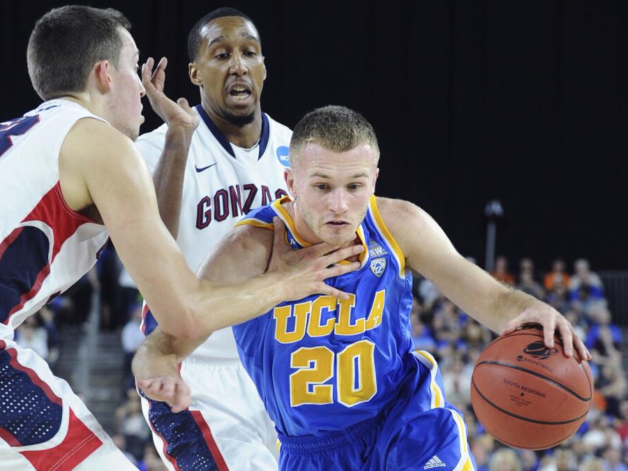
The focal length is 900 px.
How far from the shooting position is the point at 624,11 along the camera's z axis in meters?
13.1

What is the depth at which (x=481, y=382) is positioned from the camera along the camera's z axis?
3335 mm

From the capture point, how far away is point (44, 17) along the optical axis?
3.42 meters

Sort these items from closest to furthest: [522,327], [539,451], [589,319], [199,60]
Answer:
[522,327], [199,60], [539,451], [589,319]

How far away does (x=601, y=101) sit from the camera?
1347cm

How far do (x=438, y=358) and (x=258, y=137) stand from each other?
21.5 feet

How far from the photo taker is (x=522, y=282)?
11.4 meters

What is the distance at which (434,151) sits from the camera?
12367mm

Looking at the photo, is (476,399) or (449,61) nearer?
(476,399)

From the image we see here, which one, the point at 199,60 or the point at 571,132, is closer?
the point at 199,60

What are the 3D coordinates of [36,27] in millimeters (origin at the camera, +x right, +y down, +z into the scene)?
(-1055, -791, 3431)

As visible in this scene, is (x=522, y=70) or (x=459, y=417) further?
(x=522, y=70)

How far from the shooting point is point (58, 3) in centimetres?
1049

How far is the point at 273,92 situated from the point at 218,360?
610 centimetres

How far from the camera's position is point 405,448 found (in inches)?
134

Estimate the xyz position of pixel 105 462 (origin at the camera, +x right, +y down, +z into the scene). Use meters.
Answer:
(-0.70, 0.76, 3.02)

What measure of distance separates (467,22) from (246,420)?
28.1 feet

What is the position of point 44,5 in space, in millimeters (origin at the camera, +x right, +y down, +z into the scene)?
(-3113, -2650, 10408)

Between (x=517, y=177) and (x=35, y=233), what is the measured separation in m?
10.9

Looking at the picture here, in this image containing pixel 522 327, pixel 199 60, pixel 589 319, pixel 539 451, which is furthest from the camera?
pixel 589 319

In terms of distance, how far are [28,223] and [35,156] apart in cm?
22

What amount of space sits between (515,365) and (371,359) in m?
0.57

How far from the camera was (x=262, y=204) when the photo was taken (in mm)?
4452
